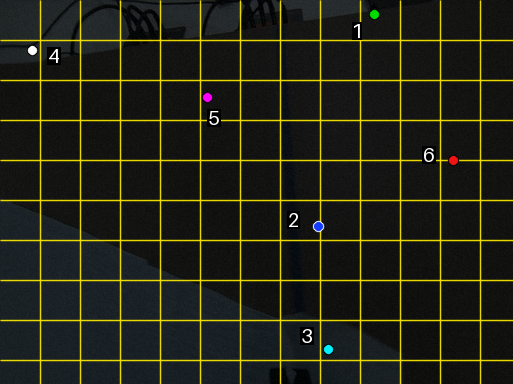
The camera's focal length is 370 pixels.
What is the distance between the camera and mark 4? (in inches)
approx. 24.3 inches

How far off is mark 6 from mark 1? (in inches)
approx. 7.3 inches

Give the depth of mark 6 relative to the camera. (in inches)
approx. 13.0 inches

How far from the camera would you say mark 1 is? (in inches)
approx. 15.8 inches

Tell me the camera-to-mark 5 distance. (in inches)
approx. 15.7 inches

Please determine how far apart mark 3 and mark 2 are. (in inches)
approx. 4.0 inches

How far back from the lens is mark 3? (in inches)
approx. 11.4 inches

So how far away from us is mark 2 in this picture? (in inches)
approx. 13.0 inches

